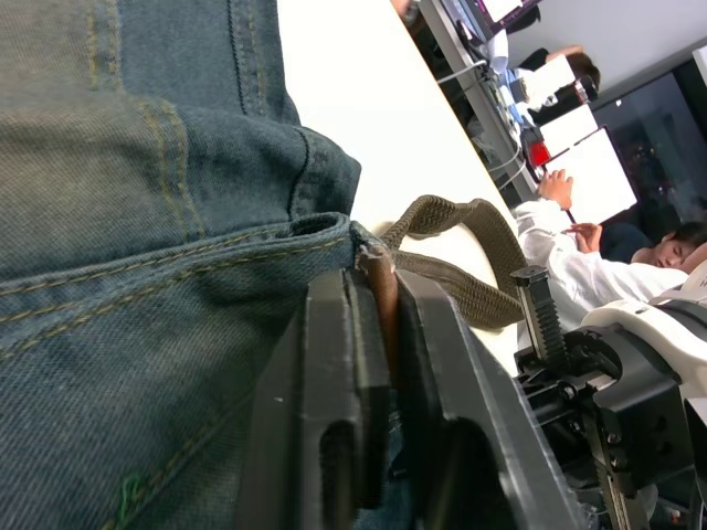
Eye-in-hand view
1. What's the depth to the surface at (246,107)? Reply in plain English.
The depth is 17.6 centimeters.
2. What's the z-distance of the surface at (78,421) from the camera? Reply in plain English.
Around 7.2 centimeters.
3. If I'm looking through this camera, how far away is the surface at (125,236)? Reply in plain English.
I'd estimate 9.2 centimeters.
4. Looking at this photo, what's the depth of the surface at (62,141)? Reply in plain English.
Around 8.7 centimeters.
5. How far off is the surface at (140,283) from whoever took this picture? Reply in plain English.
Somewhere near 8.0 centimeters.
